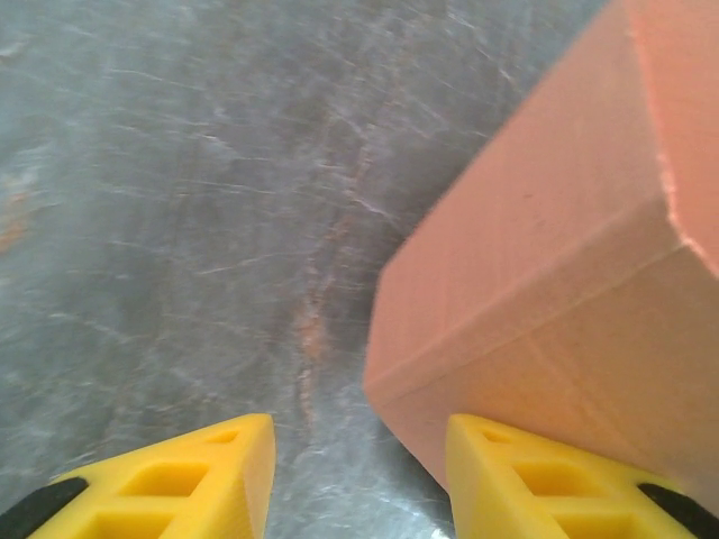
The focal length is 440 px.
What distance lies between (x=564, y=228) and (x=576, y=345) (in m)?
0.017

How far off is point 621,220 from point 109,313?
0.138m

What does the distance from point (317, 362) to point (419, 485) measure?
0.190 feet

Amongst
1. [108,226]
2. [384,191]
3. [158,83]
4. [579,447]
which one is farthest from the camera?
[384,191]

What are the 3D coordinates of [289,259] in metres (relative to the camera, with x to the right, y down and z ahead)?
(-0.024, -0.004, 0.166)

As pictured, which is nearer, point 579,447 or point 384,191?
point 579,447

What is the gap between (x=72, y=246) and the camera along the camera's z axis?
0.138 meters

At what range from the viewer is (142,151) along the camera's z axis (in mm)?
156

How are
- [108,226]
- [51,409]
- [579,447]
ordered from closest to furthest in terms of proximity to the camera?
[579,447] → [51,409] → [108,226]

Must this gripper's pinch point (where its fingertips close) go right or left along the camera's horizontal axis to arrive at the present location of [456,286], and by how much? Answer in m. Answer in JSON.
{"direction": "right", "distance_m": 0.019}

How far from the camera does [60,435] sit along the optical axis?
0.399 ft

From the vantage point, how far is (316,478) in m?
0.145

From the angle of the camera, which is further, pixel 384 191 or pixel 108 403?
pixel 384 191

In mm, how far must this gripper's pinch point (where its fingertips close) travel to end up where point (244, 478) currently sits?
29

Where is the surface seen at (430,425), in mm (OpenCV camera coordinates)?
(19, 37, 107)

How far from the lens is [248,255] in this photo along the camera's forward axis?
0.160 metres

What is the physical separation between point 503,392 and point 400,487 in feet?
0.303

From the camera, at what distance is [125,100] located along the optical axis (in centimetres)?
16.0

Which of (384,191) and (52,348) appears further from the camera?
(384,191)

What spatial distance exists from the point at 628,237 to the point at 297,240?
130 mm

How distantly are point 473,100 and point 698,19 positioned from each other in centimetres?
18.2

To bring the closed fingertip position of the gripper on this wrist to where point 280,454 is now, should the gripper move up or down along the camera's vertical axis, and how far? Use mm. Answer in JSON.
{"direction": "down", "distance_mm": 25}

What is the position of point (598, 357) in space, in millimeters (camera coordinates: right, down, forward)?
(35, 13, 63)

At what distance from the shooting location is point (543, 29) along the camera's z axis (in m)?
0.289

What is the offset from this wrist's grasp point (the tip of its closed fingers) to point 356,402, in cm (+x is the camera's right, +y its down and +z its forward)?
(0.0, 1.3, 6.5)

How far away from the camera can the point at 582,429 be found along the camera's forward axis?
0.074 m

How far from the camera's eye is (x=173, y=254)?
0.490ft
